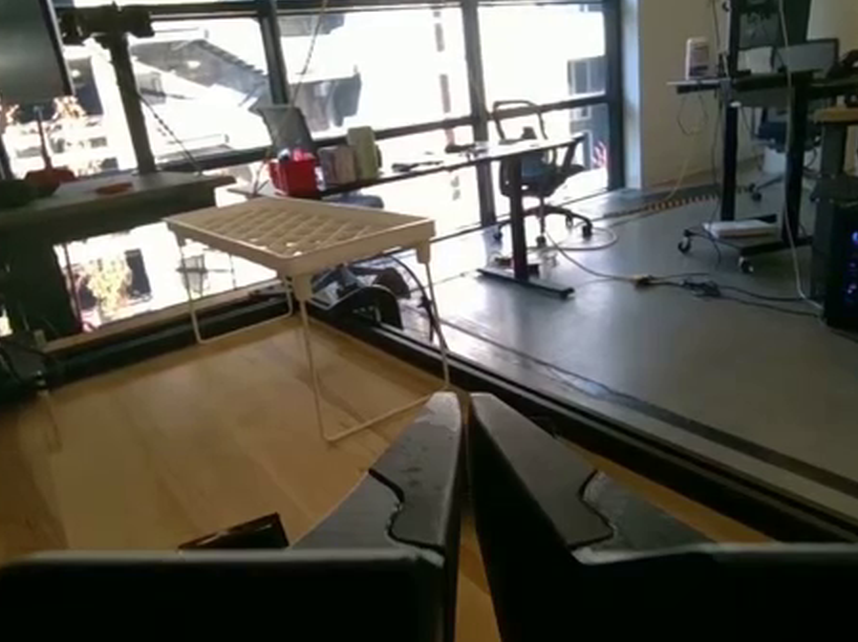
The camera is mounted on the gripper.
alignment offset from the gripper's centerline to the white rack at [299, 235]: left: 4.4 inches, down: 2.7 inches
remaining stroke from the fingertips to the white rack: 16.8 inches
